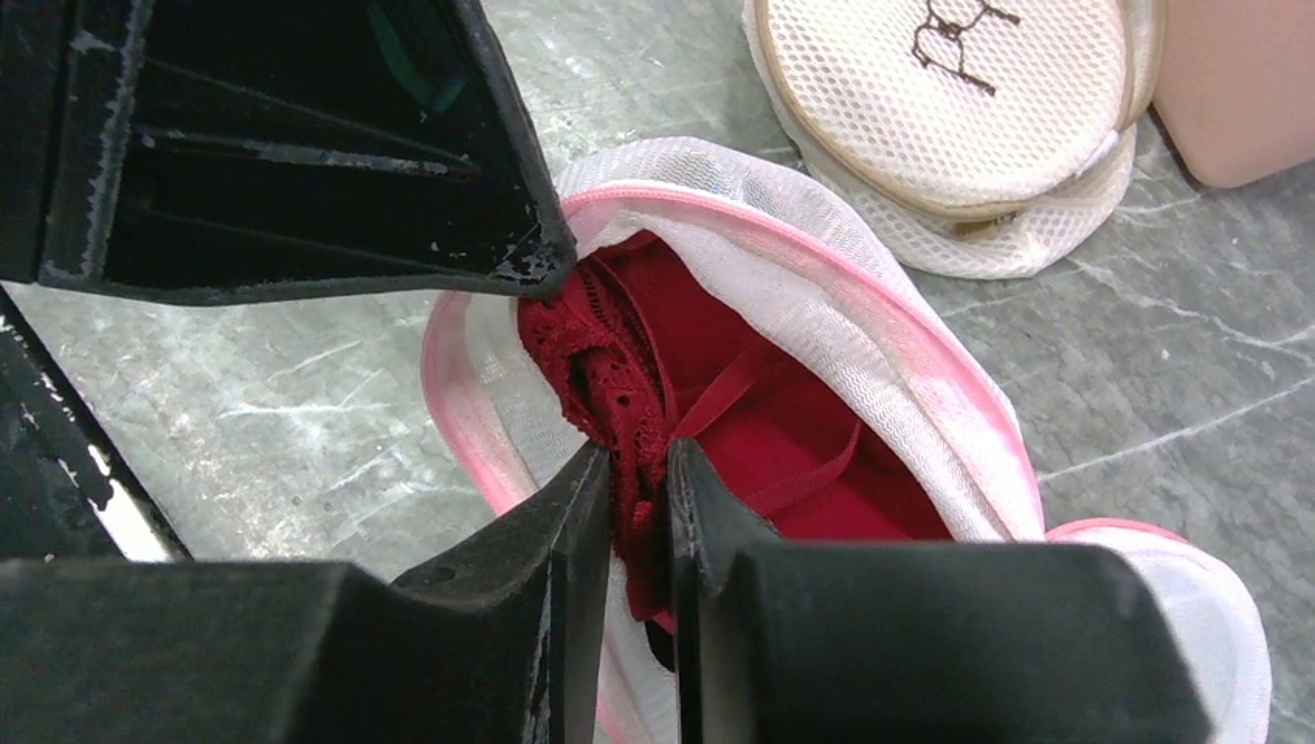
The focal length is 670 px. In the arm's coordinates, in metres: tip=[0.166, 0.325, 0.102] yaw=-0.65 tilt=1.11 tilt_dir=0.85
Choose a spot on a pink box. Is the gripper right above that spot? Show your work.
Pink box: at (1242, 79)
Spot straight below the gripper: (643, 453)
Gap right in the picture ~ 0.248 m
Gap up in the picture ~ 0.161 m
Picture right, in the arm's axes = (cos(yaw), sin(yaw)) = (cos(-0.65), sin(-0.65)) = (0.796, -0.605)
Picture up, in the arm's axes = (-sin(yaw), cos(yaw)) = (0.605, 0.796)
Move = gap right * picture right + gap up * picture up = 0.248 * (0.796, -0.605) + 0.161 * (0.605, 0.796) = (0.295, -0.022) m
New position = tip + move = (0.166, 0.325) + (0.295, -0.022) = (0.461, 0.303) m
Length of the move = sqrt(0.295**2 + (-0.022)**2) = 0.296 m
Lined up (within 0.02 m)? 0.296 >= 0.02, so no
